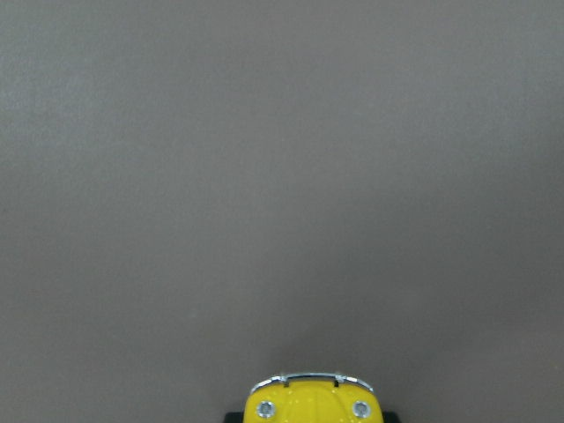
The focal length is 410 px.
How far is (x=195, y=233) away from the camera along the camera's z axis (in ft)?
0.609

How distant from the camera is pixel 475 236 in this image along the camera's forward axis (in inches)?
7.69

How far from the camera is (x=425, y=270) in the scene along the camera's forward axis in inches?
7.48

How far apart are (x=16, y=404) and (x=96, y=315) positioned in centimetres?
4.7

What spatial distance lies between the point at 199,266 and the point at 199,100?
8.0 centimetres

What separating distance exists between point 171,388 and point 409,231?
12.7cm

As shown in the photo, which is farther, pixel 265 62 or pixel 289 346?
pixel 265 62

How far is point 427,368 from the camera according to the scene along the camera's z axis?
0.182m

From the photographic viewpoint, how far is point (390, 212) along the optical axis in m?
0.194

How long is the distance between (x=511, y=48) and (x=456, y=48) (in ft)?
0.101

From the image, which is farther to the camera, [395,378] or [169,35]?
[169,35]

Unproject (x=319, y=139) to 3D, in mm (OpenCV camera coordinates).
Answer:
(18, -36, 198)

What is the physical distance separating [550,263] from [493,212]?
3.6cm

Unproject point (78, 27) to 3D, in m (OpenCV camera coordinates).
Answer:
(-0.099, -0.091, 0.200)

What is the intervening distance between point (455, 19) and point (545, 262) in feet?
0.433

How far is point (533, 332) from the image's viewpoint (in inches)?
7.43

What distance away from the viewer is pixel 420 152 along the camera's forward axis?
0.201 m

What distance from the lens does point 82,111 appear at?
0.192 m

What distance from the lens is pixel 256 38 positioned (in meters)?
0.206

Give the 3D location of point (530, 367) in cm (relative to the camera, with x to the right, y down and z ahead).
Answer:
(11.3, 7.0, 18.5)

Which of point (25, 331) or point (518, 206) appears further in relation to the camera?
point (518, 206)
